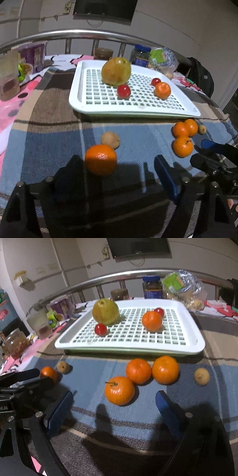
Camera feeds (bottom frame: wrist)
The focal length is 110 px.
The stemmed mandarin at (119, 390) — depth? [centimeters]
It's 13.1 cm away.
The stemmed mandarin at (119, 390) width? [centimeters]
I'd estimate 3.9 cm.
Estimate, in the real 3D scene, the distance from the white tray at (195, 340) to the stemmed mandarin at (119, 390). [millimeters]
It comes to 155 mm.
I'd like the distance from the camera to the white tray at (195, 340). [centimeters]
Approximately 15.8 cm.
